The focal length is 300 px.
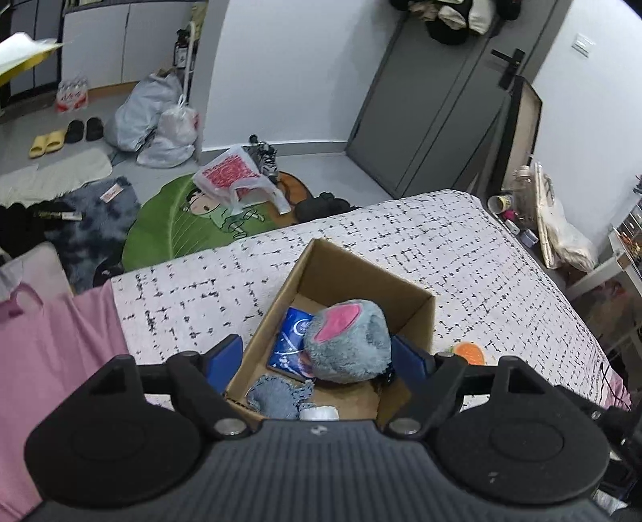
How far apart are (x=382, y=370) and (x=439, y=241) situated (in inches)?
13.12

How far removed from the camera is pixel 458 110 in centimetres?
108.2

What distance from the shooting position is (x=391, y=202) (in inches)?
22.27

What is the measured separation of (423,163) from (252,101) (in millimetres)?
843

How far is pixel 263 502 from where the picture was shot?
0.126ft

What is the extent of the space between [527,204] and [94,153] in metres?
1.747

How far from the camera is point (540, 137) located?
0.845m

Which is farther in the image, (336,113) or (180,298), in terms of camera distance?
(336,113)

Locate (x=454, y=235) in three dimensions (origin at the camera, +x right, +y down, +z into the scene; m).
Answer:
(0.280, -0.066, 0.566)

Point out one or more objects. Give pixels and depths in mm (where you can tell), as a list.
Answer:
- green leaf rug [177, 229]: 923 mm
- grey door [434, 105]: 1167 mm
- open cardboard box [418, 318]: 312 mm
- grey-blue knitted cloth [277, 396]: 254 mm
- pink cloth [53, 354]
- blue packet [291, 342]: 292 mm

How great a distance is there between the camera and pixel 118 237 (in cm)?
81.0

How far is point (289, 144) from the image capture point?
140.6cm

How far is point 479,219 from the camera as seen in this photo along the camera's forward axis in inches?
26.08

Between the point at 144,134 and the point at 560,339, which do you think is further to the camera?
the point at 144,134

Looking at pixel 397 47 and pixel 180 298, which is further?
pixel 397 47

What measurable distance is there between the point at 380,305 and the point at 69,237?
3.279ft

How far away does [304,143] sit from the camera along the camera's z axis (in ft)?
4.783

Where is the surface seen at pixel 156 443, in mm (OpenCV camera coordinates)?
(-34, 37, 48)
